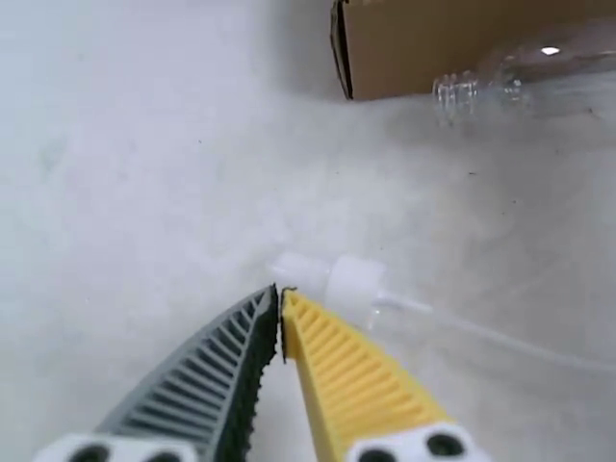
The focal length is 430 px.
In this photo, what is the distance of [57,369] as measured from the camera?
6.67 inches

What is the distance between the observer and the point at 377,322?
0.156m

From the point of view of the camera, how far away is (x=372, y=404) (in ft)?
0.293

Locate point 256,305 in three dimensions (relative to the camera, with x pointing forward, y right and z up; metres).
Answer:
(0.125, -0.015, -0.021)

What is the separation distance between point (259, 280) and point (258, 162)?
2.23 inches

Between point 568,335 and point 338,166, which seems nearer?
point 568,335

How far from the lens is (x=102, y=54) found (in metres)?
0.248

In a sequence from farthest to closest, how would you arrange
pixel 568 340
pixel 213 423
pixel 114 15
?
pixel 114 15 → pixel 568 340 → pixel 213 423

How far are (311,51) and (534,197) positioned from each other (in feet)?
0.418

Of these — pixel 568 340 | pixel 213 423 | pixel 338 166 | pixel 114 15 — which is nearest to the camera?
pixel 213 423

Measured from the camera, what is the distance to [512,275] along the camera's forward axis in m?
0.155

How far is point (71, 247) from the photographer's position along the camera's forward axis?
0.193 meters

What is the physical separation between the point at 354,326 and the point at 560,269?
0.246ft

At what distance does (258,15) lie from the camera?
0.239 metres

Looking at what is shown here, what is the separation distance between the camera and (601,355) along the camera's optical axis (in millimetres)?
139

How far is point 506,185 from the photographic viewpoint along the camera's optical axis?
17.0 cm

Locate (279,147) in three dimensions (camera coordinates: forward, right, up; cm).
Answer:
(19.7, -1.3, 3.9)

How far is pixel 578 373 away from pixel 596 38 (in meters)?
0.126

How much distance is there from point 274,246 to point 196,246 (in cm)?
3.4

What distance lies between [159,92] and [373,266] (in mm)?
148

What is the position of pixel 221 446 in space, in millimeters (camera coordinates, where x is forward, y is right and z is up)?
(77, -15, -38)

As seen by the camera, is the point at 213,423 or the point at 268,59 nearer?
the point at 213,423
